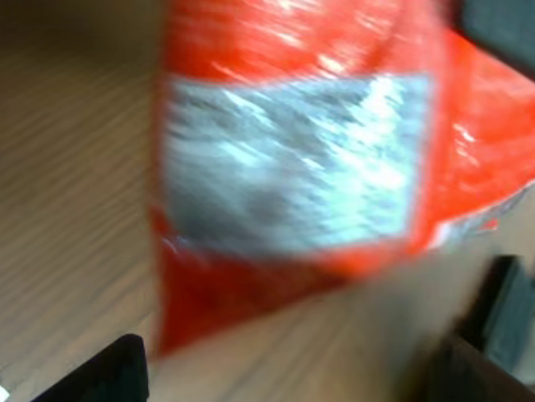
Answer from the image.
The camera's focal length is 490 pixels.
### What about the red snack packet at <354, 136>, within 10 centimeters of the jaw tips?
yes

